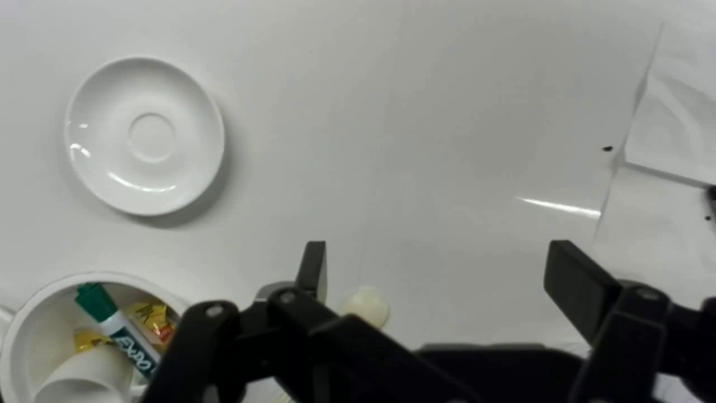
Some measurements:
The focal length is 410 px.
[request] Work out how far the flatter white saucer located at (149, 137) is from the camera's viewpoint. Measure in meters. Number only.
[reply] 0.336
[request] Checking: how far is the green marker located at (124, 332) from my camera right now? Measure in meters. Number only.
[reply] 0.315
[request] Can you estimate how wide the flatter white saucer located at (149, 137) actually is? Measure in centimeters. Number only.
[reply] 11.9
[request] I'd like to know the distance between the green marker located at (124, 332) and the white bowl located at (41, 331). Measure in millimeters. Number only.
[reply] 57
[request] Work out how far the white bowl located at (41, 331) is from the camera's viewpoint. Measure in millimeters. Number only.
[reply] 306
